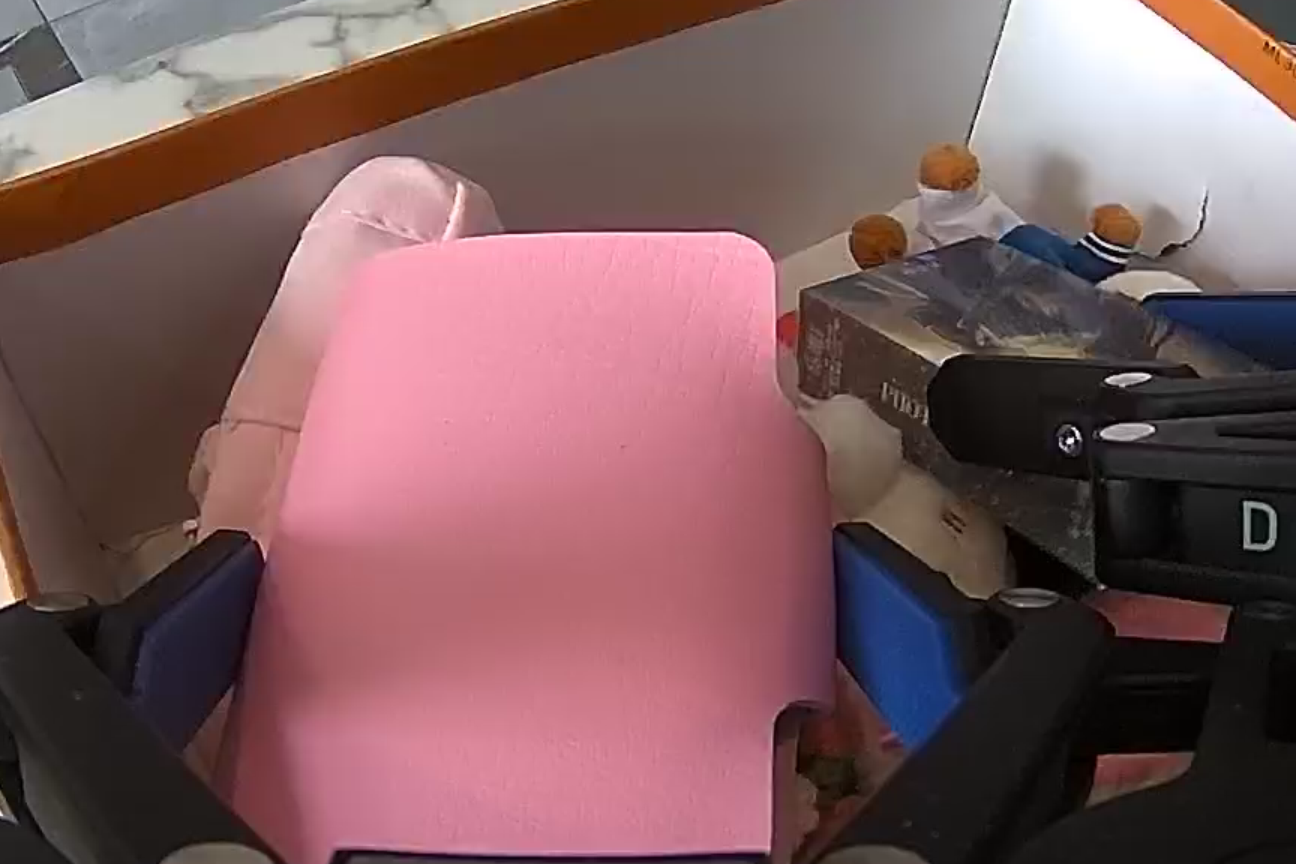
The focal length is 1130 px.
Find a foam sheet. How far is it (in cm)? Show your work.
Location: (543, 524)
Edge pixels: (268, 562), (831, 538)
Size in the image = √((831 - 268)² + (562 - 538)²) = 564 px
Actual size ≈ 7.2 cm
Depth = focal length · actual size / size in the image = 1130 · 7.2 / 564 = 14.4 cm
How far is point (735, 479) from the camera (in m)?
0.137
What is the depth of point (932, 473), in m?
0.202
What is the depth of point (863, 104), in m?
0.306
